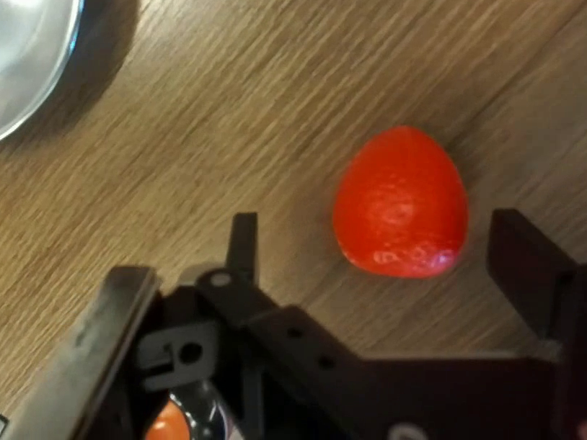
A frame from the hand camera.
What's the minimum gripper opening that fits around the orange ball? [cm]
4 cm.
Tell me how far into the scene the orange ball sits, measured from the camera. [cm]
16 cm.
